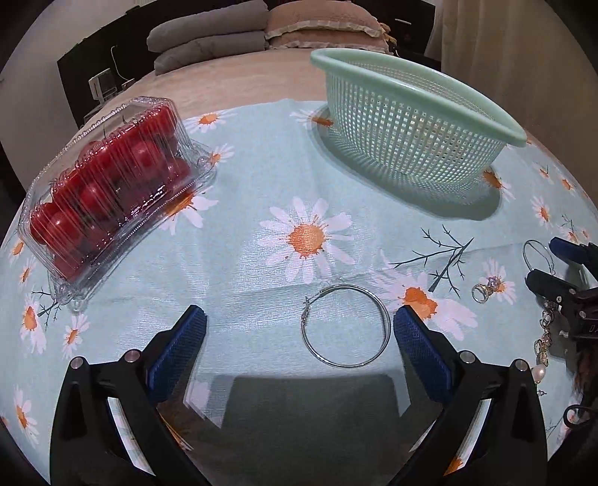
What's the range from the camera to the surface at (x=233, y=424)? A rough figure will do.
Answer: Approximately 70 mm.
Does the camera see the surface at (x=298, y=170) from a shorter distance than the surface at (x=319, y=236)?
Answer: No
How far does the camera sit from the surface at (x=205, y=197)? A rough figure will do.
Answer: The surface at (x=205, y=197) sits about 152 mm away.
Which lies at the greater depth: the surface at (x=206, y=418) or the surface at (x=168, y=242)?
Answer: That's the surface at (x=168, y=242).
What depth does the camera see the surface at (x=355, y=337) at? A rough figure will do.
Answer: I'd estimate 94 mm.
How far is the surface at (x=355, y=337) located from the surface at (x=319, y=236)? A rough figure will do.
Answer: Somewhere around 59 mm.
